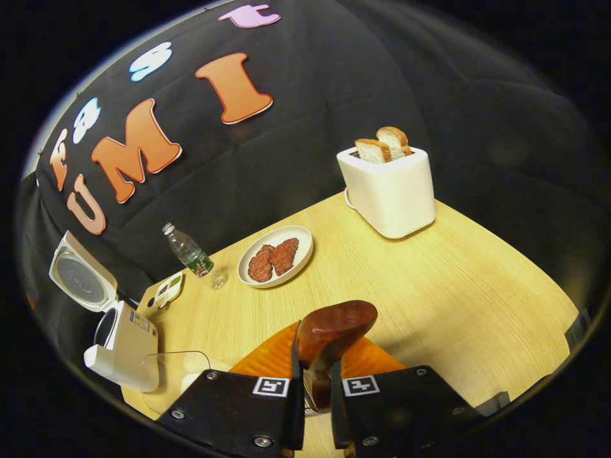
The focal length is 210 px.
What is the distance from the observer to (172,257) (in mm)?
704

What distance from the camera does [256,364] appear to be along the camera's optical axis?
81 mm

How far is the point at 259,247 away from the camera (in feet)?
1.745

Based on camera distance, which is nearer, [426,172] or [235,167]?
[426,172]

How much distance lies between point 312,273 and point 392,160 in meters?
0.273

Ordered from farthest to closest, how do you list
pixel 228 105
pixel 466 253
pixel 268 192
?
pixel 268 192, pixel 228 105, pixel 466 253

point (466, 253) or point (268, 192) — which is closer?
point (466, 253)

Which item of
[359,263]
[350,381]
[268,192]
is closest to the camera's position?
[350,381]

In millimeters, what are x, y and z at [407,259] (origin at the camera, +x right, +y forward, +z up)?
(169, 304, -58)

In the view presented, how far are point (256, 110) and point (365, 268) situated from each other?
0.546 metres

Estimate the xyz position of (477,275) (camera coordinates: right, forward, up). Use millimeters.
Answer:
(245, 204, -75)

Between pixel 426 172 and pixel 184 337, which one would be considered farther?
pixel 184 337

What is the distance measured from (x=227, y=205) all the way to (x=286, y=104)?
15.92 inches

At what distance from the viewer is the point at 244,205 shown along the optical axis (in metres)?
0.638

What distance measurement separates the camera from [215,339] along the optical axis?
0.329 m

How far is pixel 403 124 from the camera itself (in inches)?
21.16

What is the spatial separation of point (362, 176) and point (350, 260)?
174 mm

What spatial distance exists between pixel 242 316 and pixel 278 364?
0.325 metres

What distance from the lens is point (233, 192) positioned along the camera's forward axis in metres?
0.608

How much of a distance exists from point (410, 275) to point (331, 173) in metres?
0.456

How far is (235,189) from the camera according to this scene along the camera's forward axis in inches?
23.74

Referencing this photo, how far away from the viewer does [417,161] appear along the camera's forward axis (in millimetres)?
250

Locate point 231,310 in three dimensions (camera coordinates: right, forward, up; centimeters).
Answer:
(-16.2, 39.1, -20.0)
